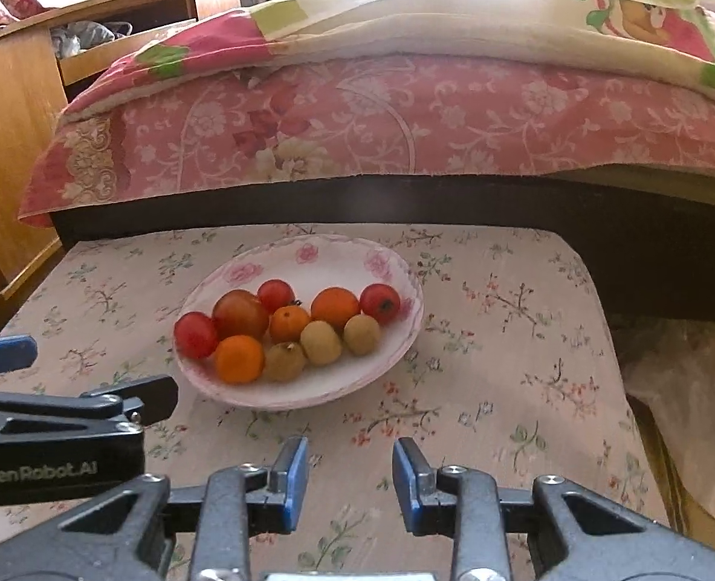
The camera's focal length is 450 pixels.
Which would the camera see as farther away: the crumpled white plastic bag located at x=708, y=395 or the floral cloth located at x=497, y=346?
I'd go with the crumpled white plastic bag.
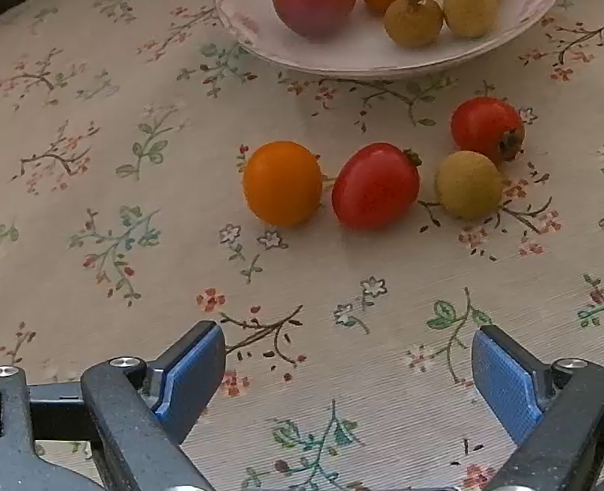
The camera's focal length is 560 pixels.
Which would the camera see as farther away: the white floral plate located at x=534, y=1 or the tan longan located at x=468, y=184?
I'd go with the white floral plate.
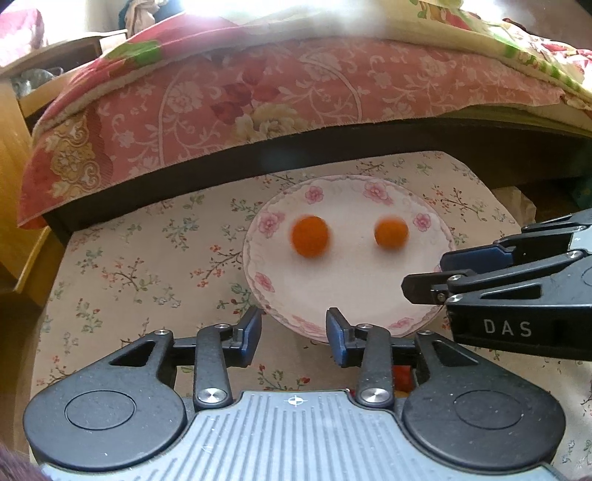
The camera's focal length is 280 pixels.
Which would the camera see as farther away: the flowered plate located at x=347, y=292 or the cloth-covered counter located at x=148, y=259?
I'd go with the cloth-covered counter.
